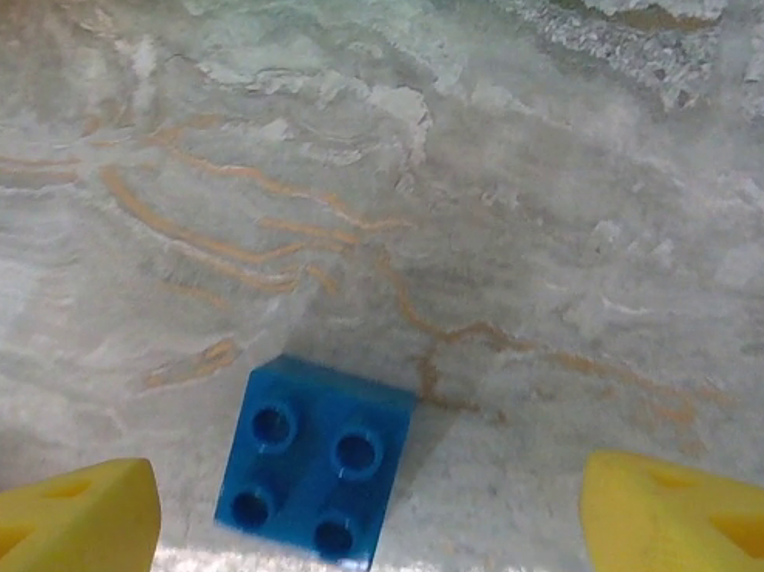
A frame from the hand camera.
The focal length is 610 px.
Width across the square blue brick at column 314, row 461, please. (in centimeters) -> Somewhere near 3.1 cm.
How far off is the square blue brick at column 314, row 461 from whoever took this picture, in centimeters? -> I'd estimate 11.3 cm.
